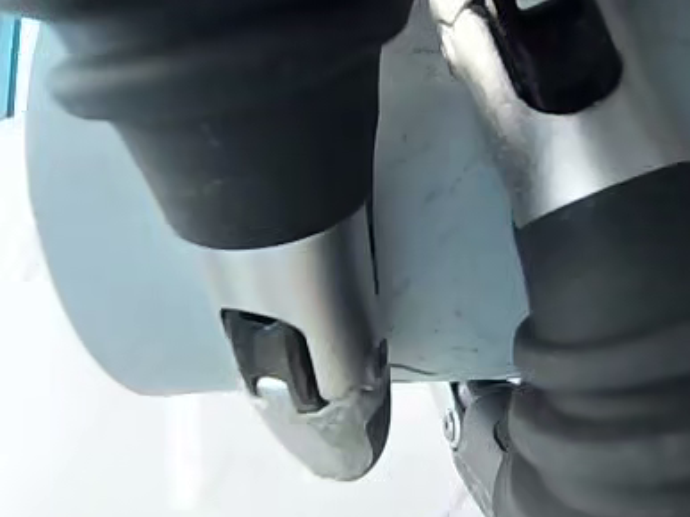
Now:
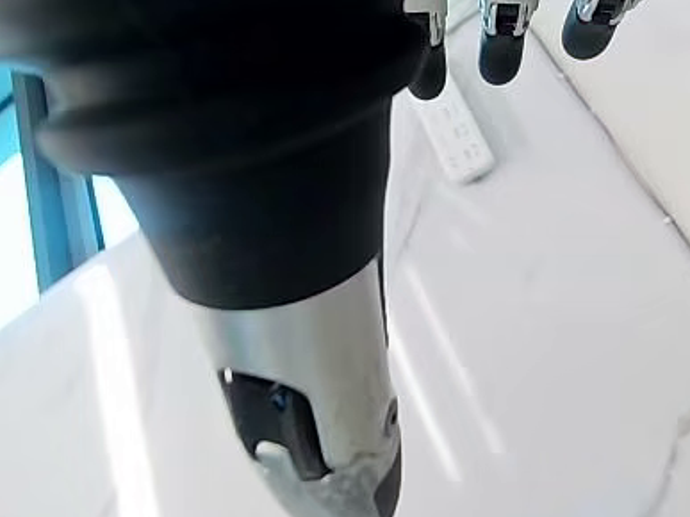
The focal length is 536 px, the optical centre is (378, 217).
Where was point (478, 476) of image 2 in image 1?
hidden
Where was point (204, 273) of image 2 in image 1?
on the gripper
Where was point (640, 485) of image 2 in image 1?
hidden
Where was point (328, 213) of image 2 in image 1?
on the gripper
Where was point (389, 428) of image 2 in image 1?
on the gripper
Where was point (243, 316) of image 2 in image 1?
on the gripper
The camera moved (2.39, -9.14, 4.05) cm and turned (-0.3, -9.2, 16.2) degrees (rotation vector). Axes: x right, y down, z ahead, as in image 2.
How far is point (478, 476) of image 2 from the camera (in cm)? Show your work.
In image 1: hidden, so can't triangulate
Estimated depth ≈ 69.8 cm
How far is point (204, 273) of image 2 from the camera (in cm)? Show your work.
In image 1: it moves with the camera, so can't triangulate
Estimated depth ≈ 6.3 cm
